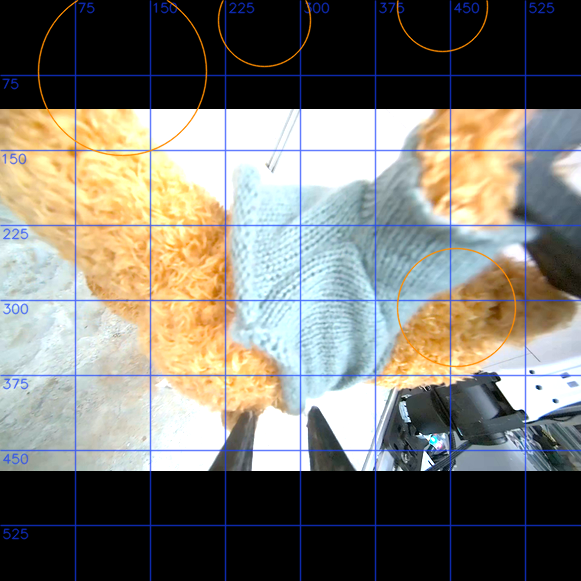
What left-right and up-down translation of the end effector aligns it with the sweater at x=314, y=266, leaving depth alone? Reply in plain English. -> Jog 0.5 inches to the right and 2.7 inches up.
